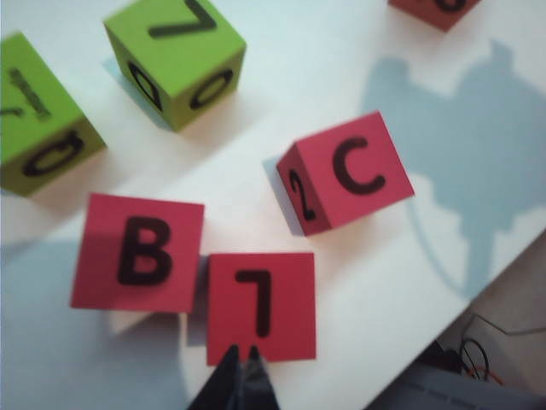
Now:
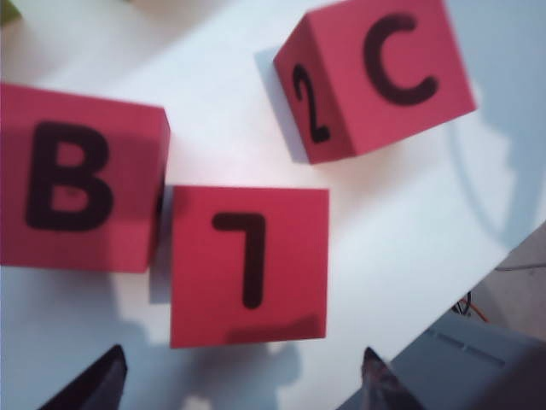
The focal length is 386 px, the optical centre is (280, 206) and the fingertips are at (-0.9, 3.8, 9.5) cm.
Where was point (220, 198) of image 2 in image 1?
[239, 261]
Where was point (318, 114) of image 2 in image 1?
[307, 202]
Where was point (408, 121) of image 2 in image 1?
[365, 205]
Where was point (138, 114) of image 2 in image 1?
[190, 209]
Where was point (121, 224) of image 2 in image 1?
[177, 279]
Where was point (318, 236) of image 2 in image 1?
[308, 285]
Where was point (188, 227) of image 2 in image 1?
[219, 281]
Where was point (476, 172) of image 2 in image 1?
[434, 239]
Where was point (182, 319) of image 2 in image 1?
[214, 345]
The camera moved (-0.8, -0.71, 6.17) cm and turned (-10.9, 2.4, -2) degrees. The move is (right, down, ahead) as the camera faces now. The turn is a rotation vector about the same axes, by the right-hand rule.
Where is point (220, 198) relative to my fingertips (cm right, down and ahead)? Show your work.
In image 1: (239, 261)
Lens distortion: small
With the camera's turn undone = (239, 261) rotated by (10.9, -2.4, 2) degrees = (222, 186)
Shift in y = 186 − 198 = -12 px
Pixels from centre = 186 − 206 = -20 px
Depth = (focal length × move down − pixels from centre × move ahead) / shift = (386 × (-0.71) − (-20) × 6.17) / (-12) = (-274.06 − (-123.4)) / (-12) = -150.66 / (-12) = 12.6 cm
Right of the camera = (x − centre x) × depth / focal length = (220 − 280) × 12.6 / 386 = -2.0 cm
Down from the camera = (y − centre y) × depth / focal length = (198 − 206) × 12.6 / 386 = -0.3 cm
Offset = (right, down, depth) − fingertips = (-2.0, -0.3, 12.6) − (-0.9, 3.8, 9.5) = (-1.1, -4.1, 3.1) cm
Would the fingertips close on that exact spot? no
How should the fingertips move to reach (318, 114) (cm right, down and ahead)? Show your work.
In image 1: (307, 202)
Lens distortion: small
With the camera's turn undone = (307, 202) rotated by (10.9, -2.4, 2) degrees = (293, 128)
Shift in x = 293 − 318 = -25 px
Pixels from centre = 293 − 280 = 13 px
Depth = (focal length × move right − pixels from centre × move ahead) / shift = (386 × (-0.8) − 13 × 6.17) / (-25) = (-308.8 − 80.21) / (-25) = -389.01 / (-25) = 15.6 cm
Right of the camera = (x − centre x) × depth / focal length = (318 − 280) × 15.6 / 386 = 1.5 cm
Down from the camera = (y − centre y) × depth / focal length = (114 − 206) × 15.6 / 386 = -3.7 cm
Offset = (right, down, depth) − fingertips = (1.5, -3.7, 15.6) − (-0.9, 3.8, 9.5) = (2.4, -7.5, 6.1) cm
Would the fingertips close on that exact spot? no
